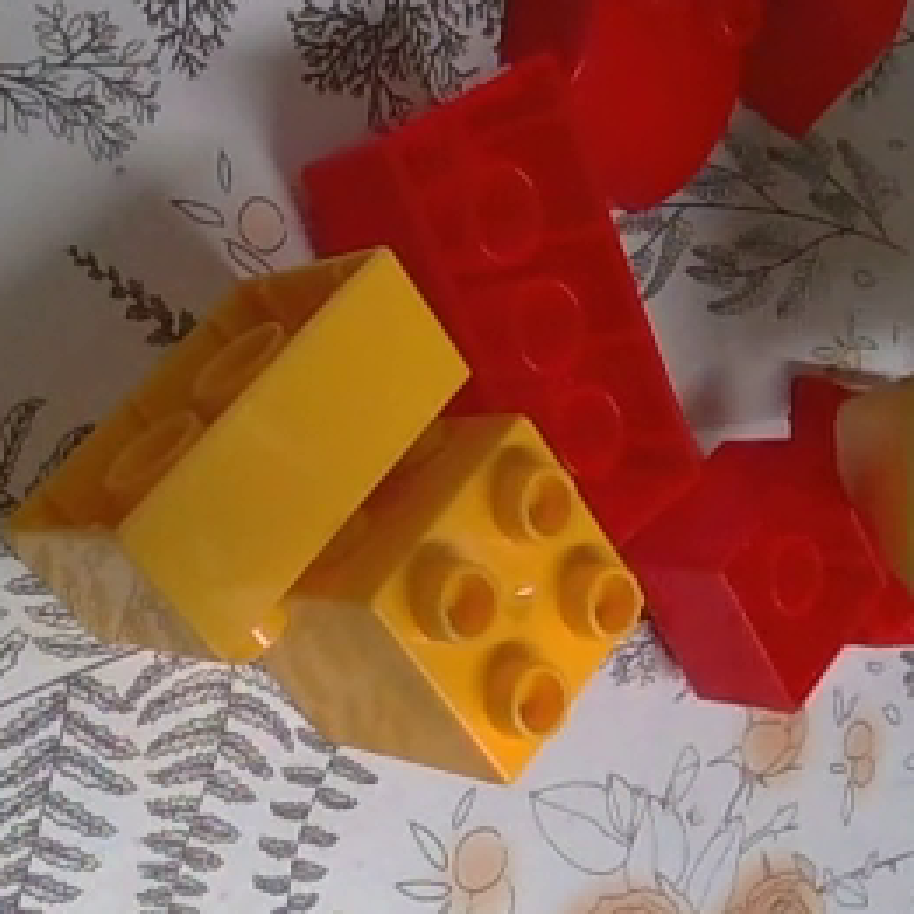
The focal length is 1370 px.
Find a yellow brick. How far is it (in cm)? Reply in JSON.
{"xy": [176, 527], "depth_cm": 14.2}
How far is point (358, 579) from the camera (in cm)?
15.3
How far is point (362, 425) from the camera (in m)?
0.153
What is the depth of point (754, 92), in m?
0.220
